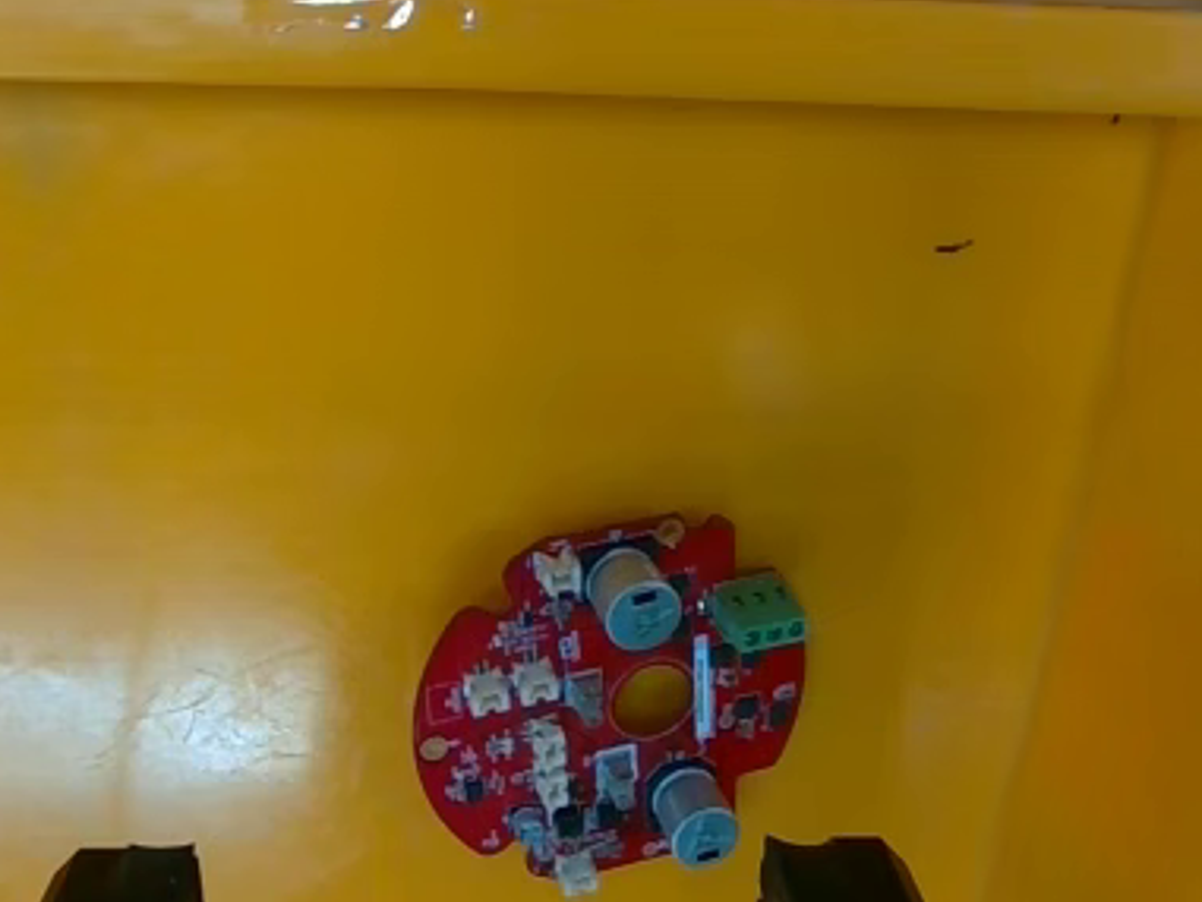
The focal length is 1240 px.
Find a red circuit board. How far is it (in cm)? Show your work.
Pixel: (496, 723)
Opposite edges: (443, 816), (715, 611)
Size in pixels = √((715 − 443)² + (816 − 611)²) = 341 px
Actual size ≈ 7.5 cm
Depth = focal length × actual size / size in pixels = 1240 × 7.5 / 341 = 27.3 cm
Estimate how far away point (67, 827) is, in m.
0.283
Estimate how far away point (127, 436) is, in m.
0.252
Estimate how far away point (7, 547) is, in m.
0.258
